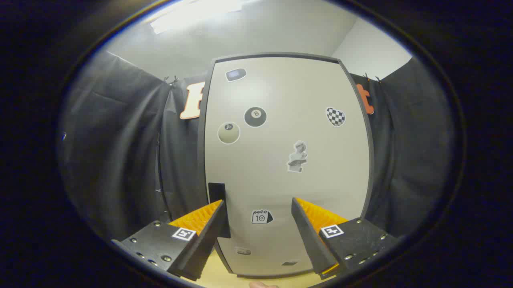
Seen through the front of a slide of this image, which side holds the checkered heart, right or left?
Right.

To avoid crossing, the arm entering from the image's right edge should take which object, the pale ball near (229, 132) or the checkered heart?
The checkered heart.

